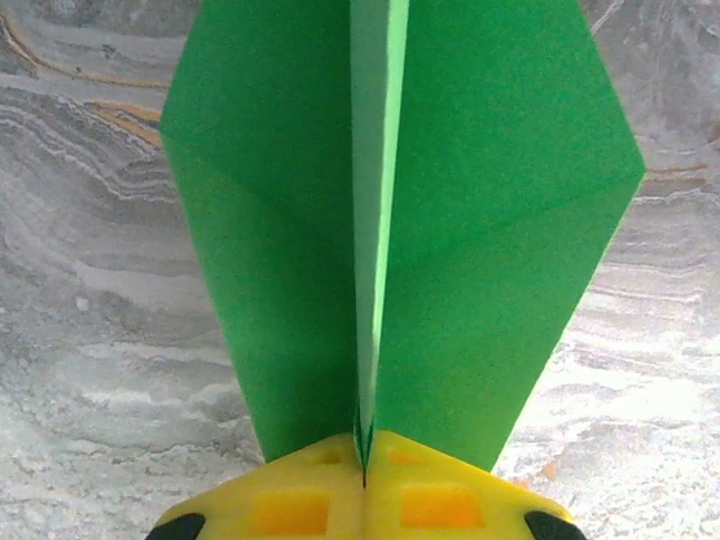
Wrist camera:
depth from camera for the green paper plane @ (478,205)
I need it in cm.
7.4
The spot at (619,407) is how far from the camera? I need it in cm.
13.0
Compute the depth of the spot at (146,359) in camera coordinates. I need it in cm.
10.6
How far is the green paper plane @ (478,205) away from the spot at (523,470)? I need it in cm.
8.3
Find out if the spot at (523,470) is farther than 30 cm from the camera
no
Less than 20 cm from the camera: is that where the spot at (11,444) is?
yes
